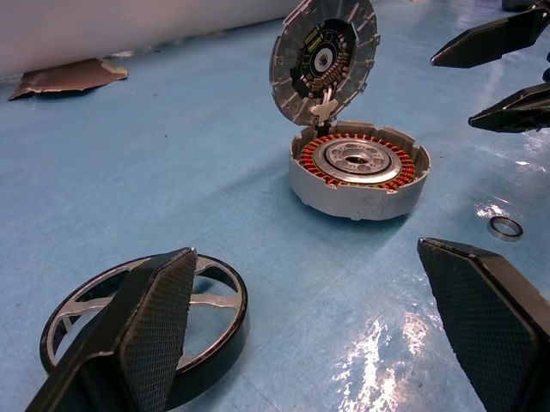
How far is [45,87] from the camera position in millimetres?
348

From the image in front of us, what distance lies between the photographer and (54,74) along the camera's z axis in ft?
1.26

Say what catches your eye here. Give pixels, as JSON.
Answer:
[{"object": "rotor", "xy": [215, 296]}]

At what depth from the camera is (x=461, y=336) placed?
3.32 inches

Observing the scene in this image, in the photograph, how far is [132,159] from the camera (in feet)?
0.86

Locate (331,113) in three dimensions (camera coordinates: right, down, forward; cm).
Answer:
(4.0, -7.1, 24.6)

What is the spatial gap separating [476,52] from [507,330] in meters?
0.23

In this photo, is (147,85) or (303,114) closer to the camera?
(303,114)

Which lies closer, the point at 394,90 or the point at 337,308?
the point at 337,308

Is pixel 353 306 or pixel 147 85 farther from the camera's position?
pixel 147 85

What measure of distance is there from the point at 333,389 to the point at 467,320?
0.259 ft

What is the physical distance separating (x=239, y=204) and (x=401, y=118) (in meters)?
0.20

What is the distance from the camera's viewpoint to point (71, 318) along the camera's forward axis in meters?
0.15

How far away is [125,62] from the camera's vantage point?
42.0 centimetres

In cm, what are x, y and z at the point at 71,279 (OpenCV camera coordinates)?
(-10.9, 3.7, 17.8)

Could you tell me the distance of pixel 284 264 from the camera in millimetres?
189

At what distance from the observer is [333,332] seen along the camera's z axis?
0.521 feet

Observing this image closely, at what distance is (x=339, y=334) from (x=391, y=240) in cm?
7.4
